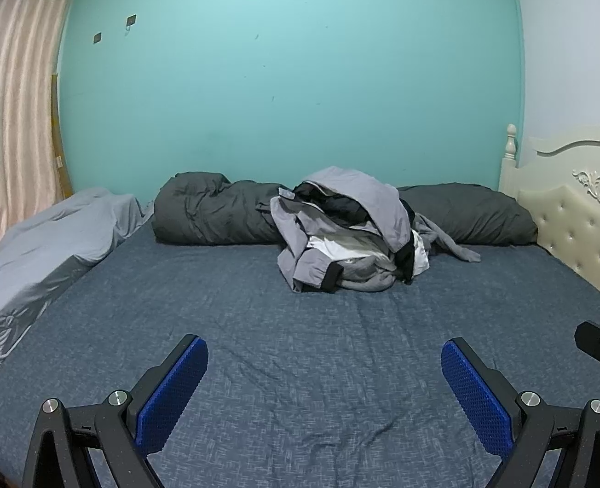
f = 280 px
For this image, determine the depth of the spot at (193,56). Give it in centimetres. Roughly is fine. ~113 centimetres
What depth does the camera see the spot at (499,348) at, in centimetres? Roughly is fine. ~55 centimetres
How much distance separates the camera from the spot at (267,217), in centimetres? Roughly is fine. ~105 centimetres
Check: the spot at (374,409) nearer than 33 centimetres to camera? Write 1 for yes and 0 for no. 0
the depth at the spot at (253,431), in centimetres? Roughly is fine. ~42 centimetres
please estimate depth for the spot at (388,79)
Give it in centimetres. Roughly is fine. ~116 centimetres
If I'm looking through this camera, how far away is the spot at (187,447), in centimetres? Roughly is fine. ~37 centimetres
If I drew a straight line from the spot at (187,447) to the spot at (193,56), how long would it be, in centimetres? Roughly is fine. ~154 centimetres
